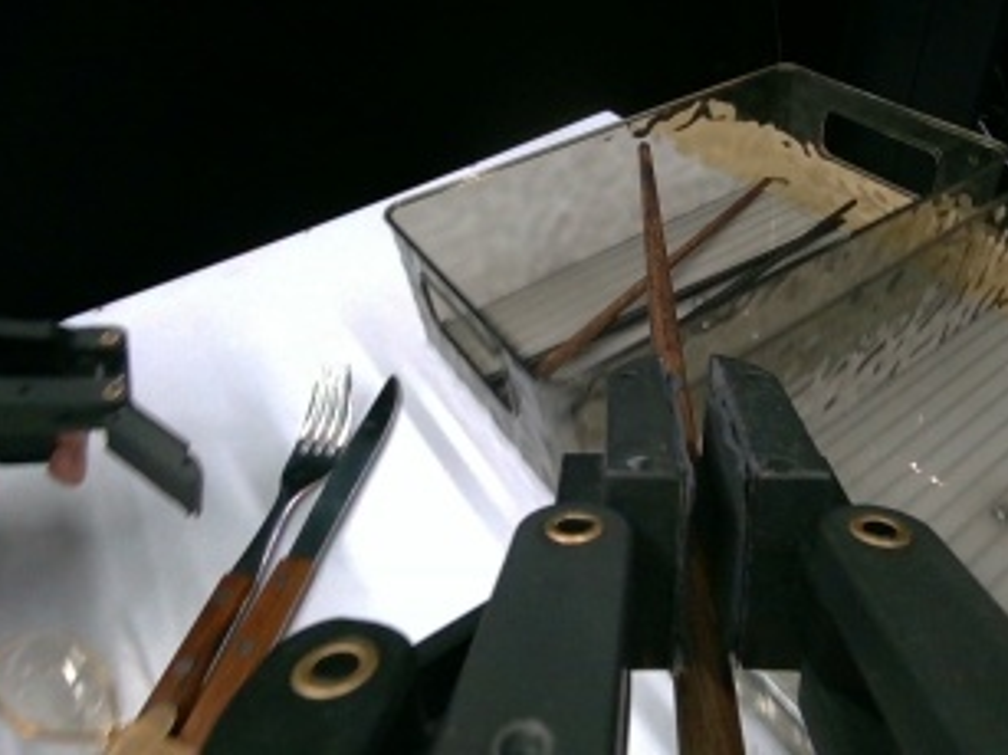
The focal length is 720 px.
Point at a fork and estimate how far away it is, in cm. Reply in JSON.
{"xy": [320, 438], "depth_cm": 32.7}
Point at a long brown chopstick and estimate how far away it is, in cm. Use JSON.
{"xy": [704, 681], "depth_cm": 7.5}
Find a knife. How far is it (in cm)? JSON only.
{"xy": [247, 645], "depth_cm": 25.0}
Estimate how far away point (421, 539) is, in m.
0.288
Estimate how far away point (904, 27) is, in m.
1.211
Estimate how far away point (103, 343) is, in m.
0.247
